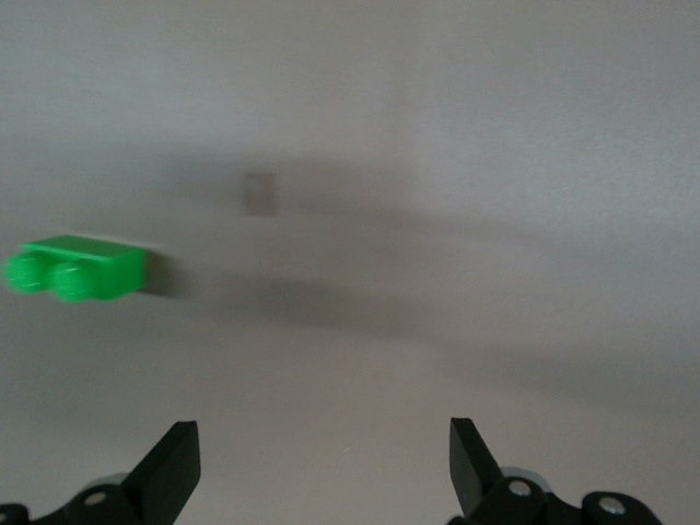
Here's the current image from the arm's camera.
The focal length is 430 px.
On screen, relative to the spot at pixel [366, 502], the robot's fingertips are higher.
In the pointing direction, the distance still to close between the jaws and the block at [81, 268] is 0.111 metres.
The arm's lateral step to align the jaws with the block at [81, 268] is 0.165 metres left.
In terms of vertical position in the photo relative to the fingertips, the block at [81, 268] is further up.
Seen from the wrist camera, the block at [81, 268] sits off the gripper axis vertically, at 0.052 metres up.
